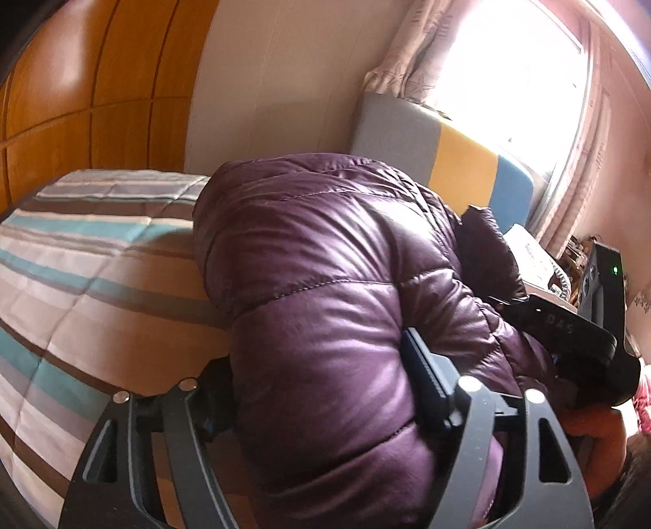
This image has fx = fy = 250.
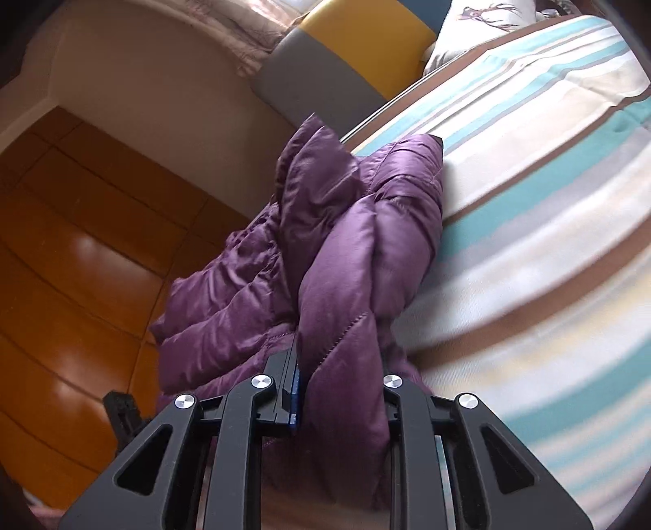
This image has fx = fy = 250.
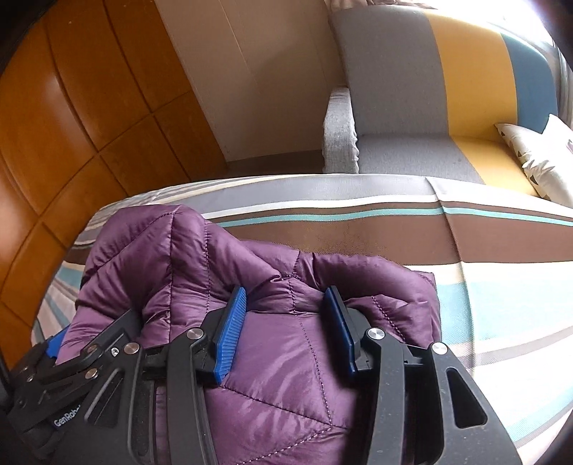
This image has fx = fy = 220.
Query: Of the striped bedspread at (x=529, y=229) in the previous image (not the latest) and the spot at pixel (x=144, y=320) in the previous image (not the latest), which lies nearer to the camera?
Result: striped bedspread at (x=529, y=229) in the previous image (not the latest)
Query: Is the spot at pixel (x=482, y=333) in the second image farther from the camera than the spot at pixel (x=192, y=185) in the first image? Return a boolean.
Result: false
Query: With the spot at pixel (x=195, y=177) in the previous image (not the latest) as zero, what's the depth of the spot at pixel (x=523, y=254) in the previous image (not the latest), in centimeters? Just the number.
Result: -149.3
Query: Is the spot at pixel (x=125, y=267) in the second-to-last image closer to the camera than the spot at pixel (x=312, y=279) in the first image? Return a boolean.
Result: false
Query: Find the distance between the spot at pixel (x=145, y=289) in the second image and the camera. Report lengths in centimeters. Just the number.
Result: 112.3
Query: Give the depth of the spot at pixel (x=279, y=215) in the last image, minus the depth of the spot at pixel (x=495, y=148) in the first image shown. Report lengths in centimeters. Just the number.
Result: -76.6
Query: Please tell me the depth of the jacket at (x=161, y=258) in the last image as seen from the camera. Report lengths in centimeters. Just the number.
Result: 11.5
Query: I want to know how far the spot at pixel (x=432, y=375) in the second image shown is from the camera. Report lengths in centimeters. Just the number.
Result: 11.7
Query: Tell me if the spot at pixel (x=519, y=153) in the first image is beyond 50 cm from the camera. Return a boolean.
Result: true
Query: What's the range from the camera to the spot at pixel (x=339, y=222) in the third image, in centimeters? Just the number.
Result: 17.7
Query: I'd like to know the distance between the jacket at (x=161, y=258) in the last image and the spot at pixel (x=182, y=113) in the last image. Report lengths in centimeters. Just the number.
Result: 138.5
